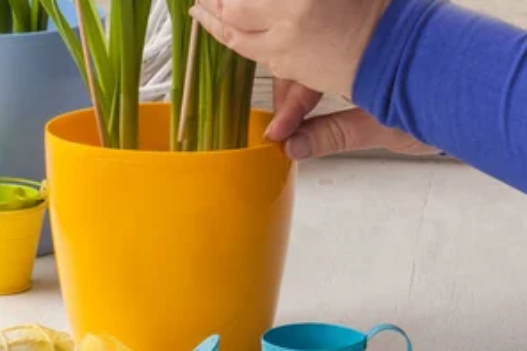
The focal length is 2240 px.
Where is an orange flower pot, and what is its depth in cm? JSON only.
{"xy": [168, 236], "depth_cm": 118.5}
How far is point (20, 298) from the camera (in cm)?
135.9
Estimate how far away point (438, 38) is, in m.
1.077
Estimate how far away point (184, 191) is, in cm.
118.0
